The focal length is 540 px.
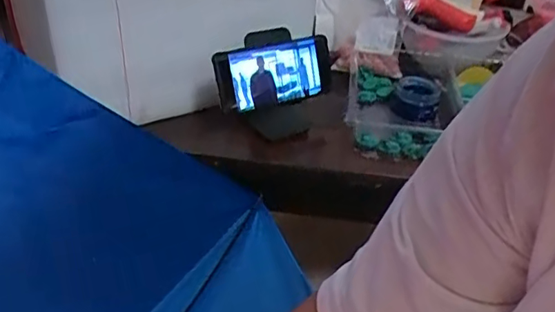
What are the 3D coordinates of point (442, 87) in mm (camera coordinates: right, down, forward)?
(240, -100, 778)

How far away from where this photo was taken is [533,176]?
0.767ft

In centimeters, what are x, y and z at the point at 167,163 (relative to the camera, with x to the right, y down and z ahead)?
(-9.0, 0.6, 43.7)

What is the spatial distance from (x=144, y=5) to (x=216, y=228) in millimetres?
255

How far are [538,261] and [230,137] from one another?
42.5 centimetres

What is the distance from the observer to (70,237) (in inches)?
15.69

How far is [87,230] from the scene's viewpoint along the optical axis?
15.98 inches

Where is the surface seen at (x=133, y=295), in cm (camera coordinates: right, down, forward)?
(-10.7, 10.4, 39.7)

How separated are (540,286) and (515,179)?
51mm

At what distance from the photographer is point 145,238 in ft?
1.380

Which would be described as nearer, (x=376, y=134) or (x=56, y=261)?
(x=56, y=261)

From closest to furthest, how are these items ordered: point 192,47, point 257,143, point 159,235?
point 159,235
point 257,143
point 192,47

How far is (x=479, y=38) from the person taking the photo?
2.521 ft

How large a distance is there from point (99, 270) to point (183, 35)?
37.9 centimetres

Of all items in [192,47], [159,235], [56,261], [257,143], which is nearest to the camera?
[56,261]

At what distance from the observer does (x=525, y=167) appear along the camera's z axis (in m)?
0.237

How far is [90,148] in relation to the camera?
41.5cm

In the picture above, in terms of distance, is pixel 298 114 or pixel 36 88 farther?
pixel 298 114

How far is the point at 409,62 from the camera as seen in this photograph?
78.1cm

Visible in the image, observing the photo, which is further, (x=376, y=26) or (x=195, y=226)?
(x=376, y=26)

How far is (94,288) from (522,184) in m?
0.297

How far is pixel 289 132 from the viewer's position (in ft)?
2.167

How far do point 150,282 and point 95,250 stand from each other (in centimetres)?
4.8
